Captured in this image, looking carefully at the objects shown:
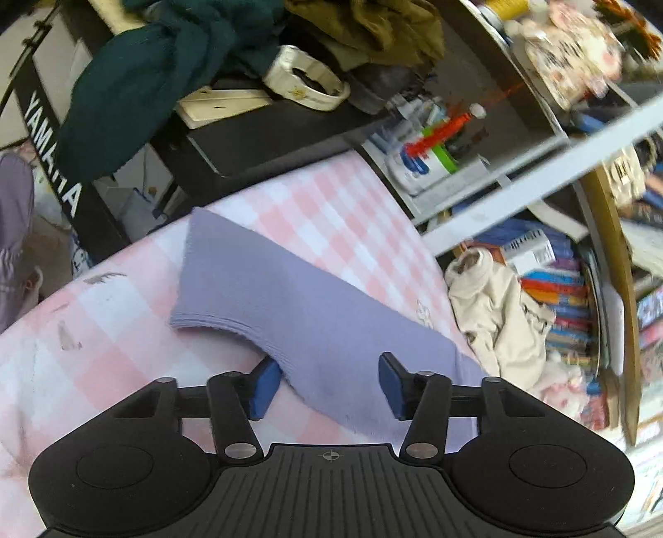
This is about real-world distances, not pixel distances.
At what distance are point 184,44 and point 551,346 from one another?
770 mm

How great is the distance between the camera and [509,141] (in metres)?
0.508

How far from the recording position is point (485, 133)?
532 millimetres

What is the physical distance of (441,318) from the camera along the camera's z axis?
0.392 m

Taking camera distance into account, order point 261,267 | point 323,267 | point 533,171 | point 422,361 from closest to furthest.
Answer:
point 261,267
point 323,267
point 422,361
point 533,171

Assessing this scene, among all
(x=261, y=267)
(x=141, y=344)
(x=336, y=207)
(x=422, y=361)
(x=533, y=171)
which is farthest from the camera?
(x=533, y=171)

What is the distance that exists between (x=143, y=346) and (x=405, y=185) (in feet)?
1.590

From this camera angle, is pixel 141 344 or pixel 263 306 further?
pixel 263 306

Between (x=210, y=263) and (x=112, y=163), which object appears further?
(x=112, y=163)

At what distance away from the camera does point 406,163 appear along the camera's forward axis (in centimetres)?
48.7

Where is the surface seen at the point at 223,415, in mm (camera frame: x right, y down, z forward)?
(-29, 34, 73)

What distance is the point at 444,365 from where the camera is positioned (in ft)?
0.993

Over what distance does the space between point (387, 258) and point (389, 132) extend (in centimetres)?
31.0

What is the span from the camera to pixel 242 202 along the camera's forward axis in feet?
0.667

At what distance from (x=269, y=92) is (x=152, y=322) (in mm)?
242

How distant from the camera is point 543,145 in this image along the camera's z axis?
381 mm

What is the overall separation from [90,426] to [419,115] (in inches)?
24.86

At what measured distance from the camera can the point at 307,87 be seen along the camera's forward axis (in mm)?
249

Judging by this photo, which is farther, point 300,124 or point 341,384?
point 300,124

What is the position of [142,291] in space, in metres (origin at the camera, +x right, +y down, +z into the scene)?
(-0.090, 0.003, 0.127)

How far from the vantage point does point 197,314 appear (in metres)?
0.132

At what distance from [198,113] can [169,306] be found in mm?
146

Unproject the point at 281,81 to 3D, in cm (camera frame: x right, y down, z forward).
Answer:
(-4.9, -19.4, 24.5)
